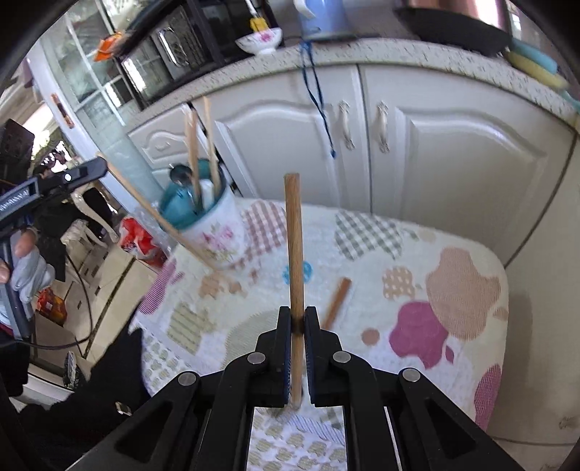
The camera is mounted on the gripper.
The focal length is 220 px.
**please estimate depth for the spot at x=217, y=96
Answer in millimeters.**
Around 413 millimeters

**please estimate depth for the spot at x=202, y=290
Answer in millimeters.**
Around 342 millimeters

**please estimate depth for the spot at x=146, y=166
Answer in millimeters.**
Around 815 millimeters

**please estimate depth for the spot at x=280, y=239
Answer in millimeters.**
Around 359 millimeters

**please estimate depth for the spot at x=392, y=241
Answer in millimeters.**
Around 299 millimeters

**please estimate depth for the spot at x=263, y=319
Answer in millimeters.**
Around 288 millimeters

